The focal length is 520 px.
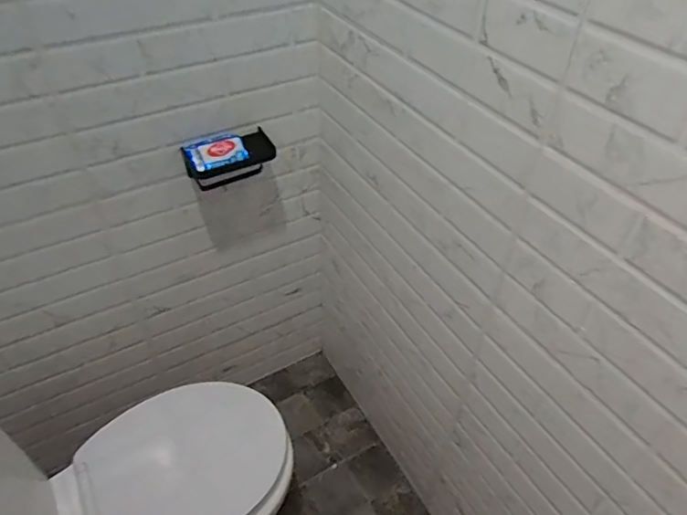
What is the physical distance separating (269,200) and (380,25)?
520 mm

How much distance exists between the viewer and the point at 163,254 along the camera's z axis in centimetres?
116.9

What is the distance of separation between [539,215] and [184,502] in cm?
85.4

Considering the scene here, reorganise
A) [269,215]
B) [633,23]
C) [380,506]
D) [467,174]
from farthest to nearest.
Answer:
[380,506], [269,215], [467,174], [633,23]

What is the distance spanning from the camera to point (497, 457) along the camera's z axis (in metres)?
1.05

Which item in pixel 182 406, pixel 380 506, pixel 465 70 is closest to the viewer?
pixel 465 70

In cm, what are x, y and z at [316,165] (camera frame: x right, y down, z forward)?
(-6.7, -23.0, 131.3)

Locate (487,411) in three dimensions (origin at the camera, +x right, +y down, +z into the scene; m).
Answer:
(0.281, 0.301, 1.025)

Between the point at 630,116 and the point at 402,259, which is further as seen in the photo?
the point at 402,259

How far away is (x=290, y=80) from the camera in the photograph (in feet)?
3.67

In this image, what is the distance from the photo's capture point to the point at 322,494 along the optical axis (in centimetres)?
144.0

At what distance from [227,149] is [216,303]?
0.47 metres

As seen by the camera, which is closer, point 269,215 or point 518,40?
point 518,40

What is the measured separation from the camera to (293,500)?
1.43 metres

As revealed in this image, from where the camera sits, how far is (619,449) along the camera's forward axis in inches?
29.03

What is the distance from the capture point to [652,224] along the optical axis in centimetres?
56.6

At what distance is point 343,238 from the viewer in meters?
1.52

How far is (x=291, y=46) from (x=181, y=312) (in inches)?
27.49

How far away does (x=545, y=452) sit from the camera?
2.968 ft

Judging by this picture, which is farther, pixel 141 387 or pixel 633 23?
pixel 141 387

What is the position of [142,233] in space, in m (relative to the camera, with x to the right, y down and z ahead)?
(-0.428, -0.051, 1.115)

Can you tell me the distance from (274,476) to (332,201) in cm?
70.7

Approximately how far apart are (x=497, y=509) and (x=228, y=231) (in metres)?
0.86
